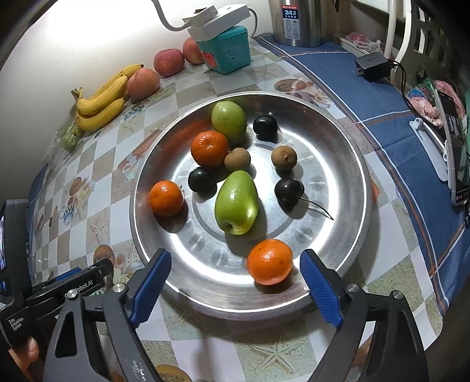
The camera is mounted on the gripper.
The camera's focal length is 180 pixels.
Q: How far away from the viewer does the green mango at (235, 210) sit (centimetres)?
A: approximately 13.8 cm
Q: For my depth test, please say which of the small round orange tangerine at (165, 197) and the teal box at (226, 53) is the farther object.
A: the teal box
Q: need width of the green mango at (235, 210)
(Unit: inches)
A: approximately 1.4 in
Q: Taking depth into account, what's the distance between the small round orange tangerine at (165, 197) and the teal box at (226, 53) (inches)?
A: approximately 10.4 in
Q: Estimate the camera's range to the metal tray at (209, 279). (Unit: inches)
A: approximately 5.9 in
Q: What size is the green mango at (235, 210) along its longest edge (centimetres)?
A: approximately 5.4 cm
